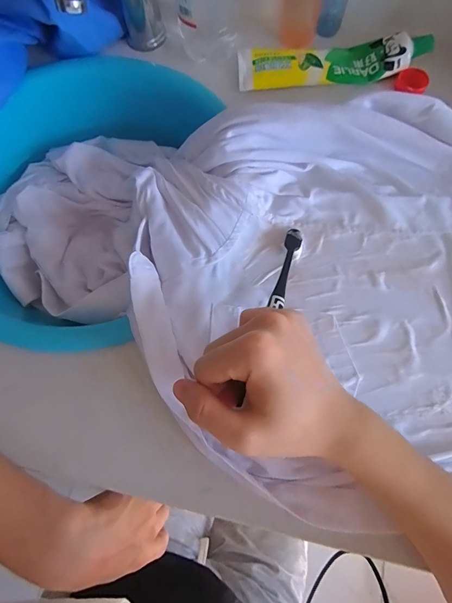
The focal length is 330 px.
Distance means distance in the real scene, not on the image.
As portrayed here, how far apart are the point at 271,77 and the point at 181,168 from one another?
153 mm

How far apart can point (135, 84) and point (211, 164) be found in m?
0.173

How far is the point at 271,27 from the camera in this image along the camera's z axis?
1.341 ft

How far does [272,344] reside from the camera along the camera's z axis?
7.55 inches

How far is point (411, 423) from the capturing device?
0.265 m

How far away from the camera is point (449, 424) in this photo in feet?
0.866

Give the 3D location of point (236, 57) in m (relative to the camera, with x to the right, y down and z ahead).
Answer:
(0.012, -0.280, 0.375)

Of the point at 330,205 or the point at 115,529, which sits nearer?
the point at 115,529

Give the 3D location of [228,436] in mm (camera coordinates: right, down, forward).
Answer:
(2, 77, 188)

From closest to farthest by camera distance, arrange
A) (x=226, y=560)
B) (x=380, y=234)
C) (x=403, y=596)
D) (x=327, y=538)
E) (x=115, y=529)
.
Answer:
(x=327, y=538), (x=115, y=529), (x=380, y=234), (x=226, y=560), (x=403, y=596)

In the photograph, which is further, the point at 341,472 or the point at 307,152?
the point at 307,152

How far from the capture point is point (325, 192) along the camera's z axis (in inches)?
12.79

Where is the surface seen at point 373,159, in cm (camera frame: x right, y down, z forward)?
(14.7, -14.2, 32.7)

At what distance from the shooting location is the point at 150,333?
0.266 meters

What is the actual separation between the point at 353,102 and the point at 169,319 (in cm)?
26.7

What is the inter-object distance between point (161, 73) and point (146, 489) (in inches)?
17.31

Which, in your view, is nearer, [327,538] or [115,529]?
[327,538]

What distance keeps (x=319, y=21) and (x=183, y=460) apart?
485 mm

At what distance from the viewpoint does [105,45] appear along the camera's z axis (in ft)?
1.294

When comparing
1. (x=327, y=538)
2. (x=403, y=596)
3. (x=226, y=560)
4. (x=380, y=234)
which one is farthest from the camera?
(x=403, y=596)

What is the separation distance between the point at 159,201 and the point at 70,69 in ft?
0.705

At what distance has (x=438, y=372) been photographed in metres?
0.276

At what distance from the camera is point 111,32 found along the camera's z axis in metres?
0.387
